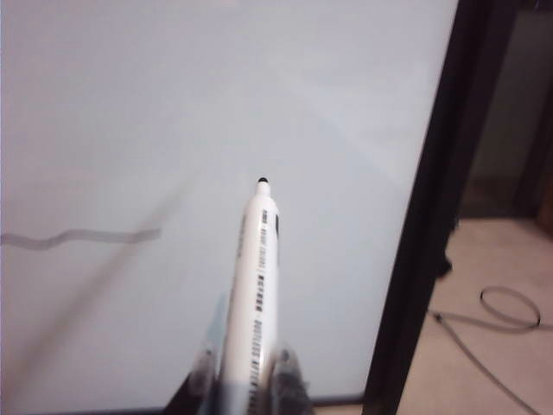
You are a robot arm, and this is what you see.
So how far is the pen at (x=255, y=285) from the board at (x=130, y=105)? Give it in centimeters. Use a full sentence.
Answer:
The board at (x=130, y=105) lies at a distance from the pen at (x=255, y=285) of about 20.3cm.
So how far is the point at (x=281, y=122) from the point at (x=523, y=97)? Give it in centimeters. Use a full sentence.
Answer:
The point at (x=523, y=97) lies at a distance from the point at (x=281, y=122) of about 239.5cm.
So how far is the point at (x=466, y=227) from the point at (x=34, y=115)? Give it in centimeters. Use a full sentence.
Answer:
The point at (x=34, y=115) lies at a distance from the point at (x=466, y=227) of about 251.9cm.
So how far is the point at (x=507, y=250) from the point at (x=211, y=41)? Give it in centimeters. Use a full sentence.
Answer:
The point at (x=211, y=41) lies at a distance from the point at (x=507, y=250) of about 236.7cm.
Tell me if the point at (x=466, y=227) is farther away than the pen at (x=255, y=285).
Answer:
yes
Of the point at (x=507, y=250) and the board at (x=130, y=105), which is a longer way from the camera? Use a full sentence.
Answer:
Between the point at (x=507, y=250) and the board at (x=130, y=105), the more distant from the lens is the point at (x=507, y=250).
